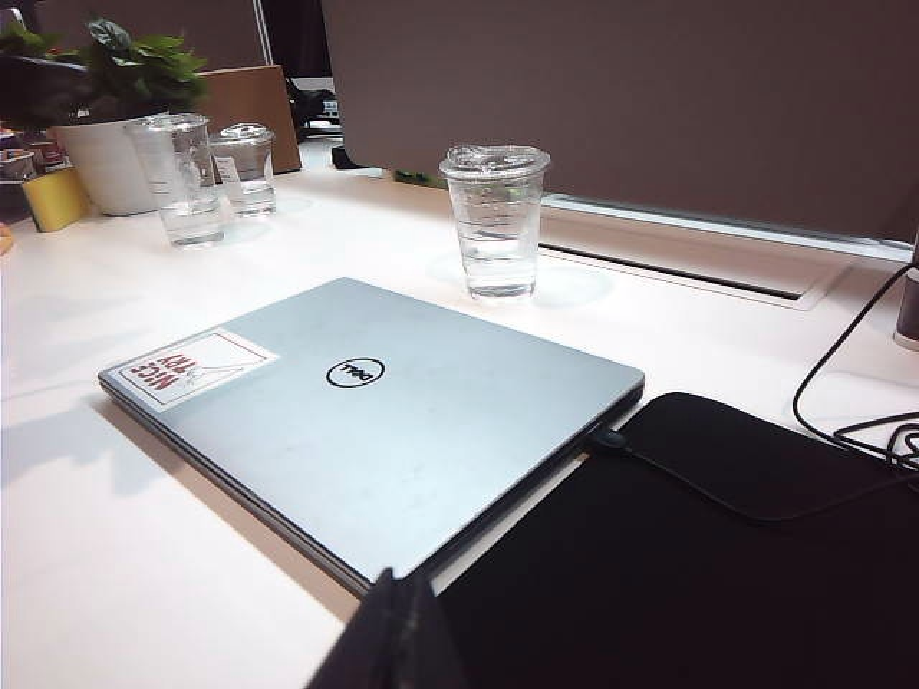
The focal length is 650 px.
> Which of the white sticker at pixel (174, 373) and the laptop sits nearer to my fingertips?
[A] the white sticker
[B] the laptop
B
